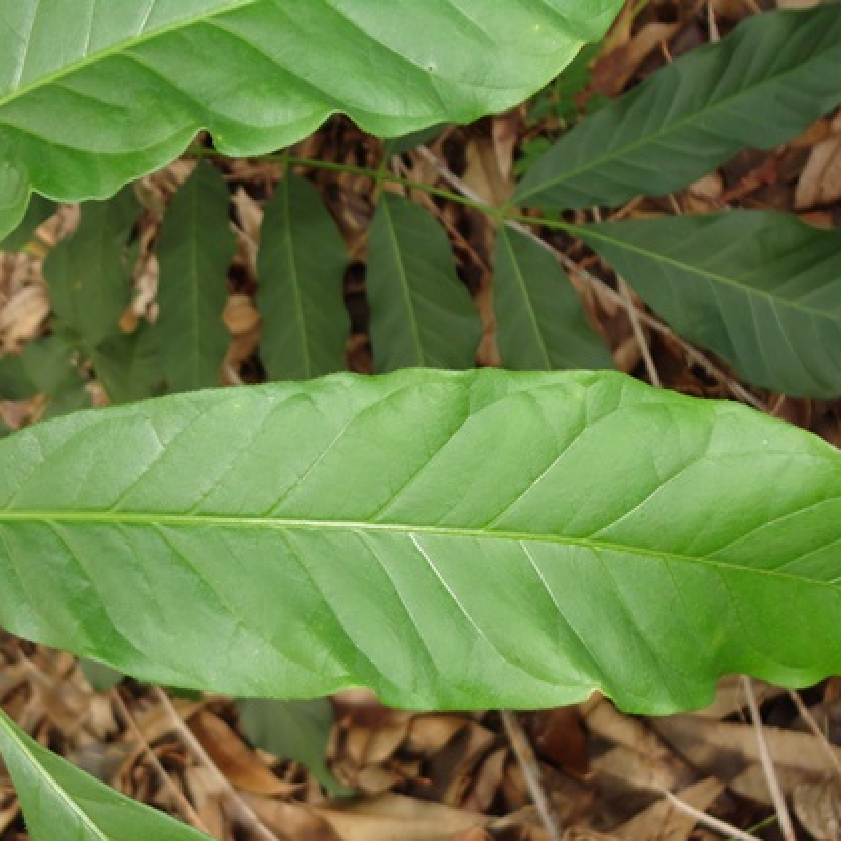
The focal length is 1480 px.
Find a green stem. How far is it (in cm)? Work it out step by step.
Position in the image: (418, 188)
Edges: (192, 148), (599, 232)
Apparent size = sqrt((599 - 192)^2 + (232 - 148)^2) = 416 px
Real size: about 9.9 cm
Depth = focal length * real size / apparent size = 1480 * 9.9 / 416 = 35.2 cm
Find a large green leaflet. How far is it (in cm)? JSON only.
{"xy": [452, 541], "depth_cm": 21.5}
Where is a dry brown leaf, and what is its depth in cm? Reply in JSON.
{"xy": [783, 749], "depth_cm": 38.9}
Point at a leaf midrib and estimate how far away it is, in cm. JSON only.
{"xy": [349, 527], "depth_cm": 21.6}
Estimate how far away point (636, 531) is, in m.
0.214
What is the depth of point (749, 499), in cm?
21.1
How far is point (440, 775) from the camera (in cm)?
43.2
